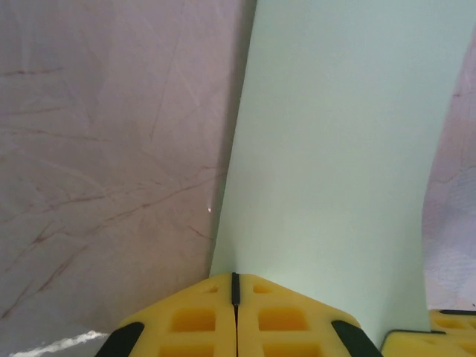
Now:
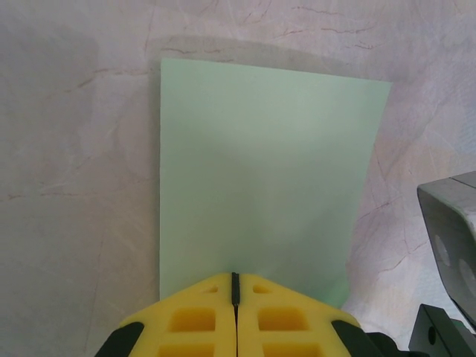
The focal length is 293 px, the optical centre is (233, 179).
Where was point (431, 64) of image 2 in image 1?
out of view
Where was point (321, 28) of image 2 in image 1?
out of view
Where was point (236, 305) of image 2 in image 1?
on the gripper
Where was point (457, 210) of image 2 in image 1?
out of view
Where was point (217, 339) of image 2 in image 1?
on the gripper
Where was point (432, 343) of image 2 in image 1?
out of view
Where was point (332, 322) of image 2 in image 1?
on the gripper
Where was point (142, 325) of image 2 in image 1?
on the gripper
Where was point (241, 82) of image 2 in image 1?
out of view
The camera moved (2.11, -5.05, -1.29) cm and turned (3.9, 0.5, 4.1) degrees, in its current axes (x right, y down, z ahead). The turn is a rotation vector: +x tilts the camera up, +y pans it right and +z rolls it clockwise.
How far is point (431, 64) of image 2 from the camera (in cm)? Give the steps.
Same point in image 1: out of view, so can't triangulate
Depth by eye ≈ 14.0 cm
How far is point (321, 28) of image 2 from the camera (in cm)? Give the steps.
Same point in image 1: out of view, so can't triangulate
Depth by eye ≈ 9.5 cm
